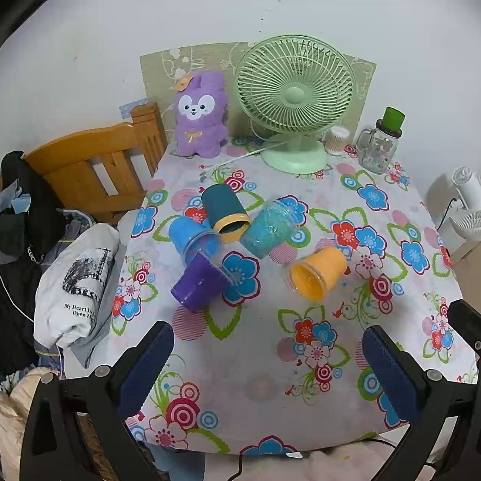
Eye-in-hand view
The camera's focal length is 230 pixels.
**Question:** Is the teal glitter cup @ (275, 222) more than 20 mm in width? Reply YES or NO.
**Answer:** YES

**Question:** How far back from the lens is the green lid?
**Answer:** about 414 mm

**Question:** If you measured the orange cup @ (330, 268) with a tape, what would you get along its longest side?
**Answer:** about 93 mm

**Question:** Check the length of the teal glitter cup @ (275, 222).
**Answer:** about 95 mm

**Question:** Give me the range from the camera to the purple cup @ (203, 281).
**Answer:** about 304 mm

